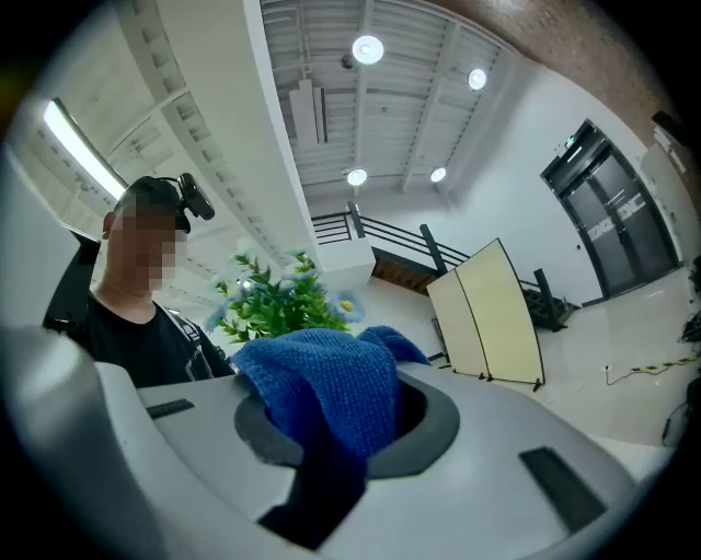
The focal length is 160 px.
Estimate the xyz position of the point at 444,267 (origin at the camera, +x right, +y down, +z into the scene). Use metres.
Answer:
(2.160, -0.162, 3.494)

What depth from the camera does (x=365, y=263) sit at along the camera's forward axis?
3.402m

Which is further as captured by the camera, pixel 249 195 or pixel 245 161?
pixel 249 195

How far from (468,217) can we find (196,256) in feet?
25.490

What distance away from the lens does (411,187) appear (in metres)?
6.041

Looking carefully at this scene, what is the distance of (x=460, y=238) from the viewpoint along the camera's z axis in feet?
17.035

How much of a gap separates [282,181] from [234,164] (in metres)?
0.405

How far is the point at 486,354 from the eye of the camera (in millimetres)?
1982

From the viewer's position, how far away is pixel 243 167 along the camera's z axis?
1.007 m

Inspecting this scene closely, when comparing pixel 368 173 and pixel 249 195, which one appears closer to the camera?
pixel 249 195

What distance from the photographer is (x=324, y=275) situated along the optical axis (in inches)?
134.60

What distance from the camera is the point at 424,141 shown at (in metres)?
4.180

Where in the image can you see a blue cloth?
[330,384]

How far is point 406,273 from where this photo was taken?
13.313 ft

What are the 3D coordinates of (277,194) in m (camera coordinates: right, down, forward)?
(-0.662, -0.736, 1.353)

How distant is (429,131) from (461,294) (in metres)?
5.038

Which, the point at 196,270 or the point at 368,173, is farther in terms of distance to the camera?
the point at 368,173

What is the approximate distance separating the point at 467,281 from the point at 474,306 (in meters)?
0.408
